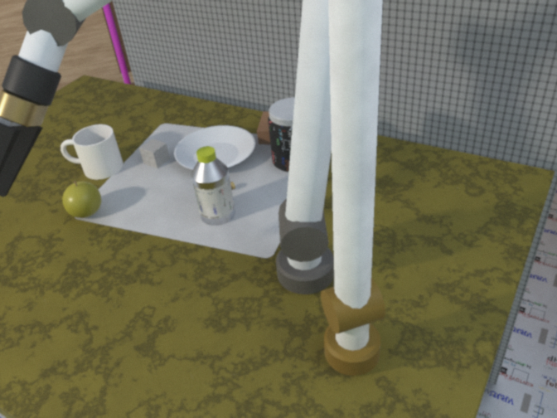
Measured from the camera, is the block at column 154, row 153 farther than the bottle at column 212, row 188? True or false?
true
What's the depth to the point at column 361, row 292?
59.0 centimetres
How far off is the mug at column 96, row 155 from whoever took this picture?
100.5 centimetres
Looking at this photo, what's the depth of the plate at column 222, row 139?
110.0 centimetres
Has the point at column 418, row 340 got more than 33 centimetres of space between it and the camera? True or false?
true
